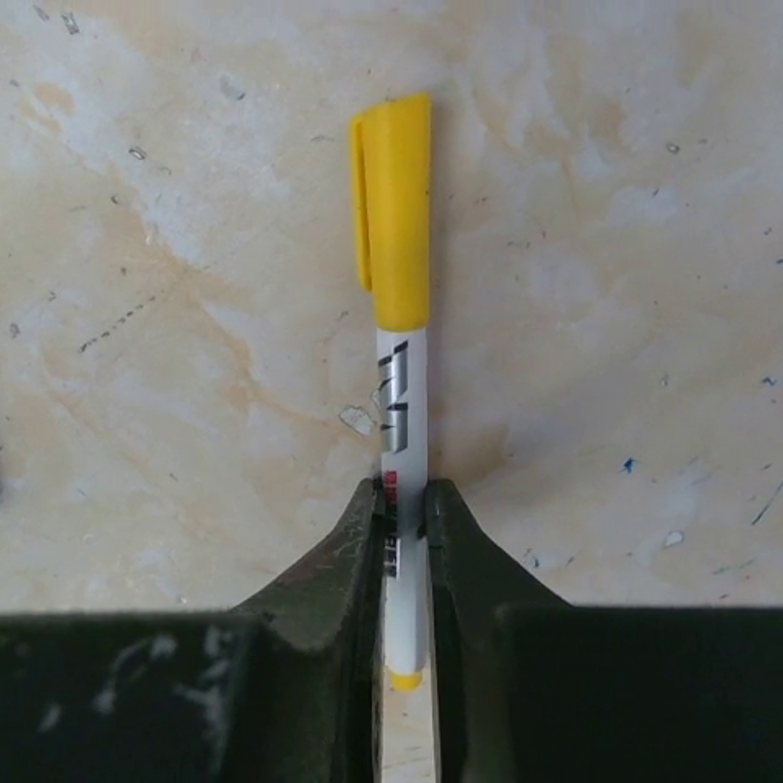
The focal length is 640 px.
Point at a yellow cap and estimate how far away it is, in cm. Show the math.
Pixel: (390, 131)
Edge pixels: (389, 101), (389, 330)
Size in the image = 330 - 101 = 229 px
Actual size ≈ 4.1 cm
Distance from the camera = focal length × actual size / size in the image = 640 × 4.1 / 229 = 11.5 cm
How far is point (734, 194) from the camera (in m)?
0.12
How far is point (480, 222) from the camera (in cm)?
12.5
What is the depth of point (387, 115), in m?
0.11
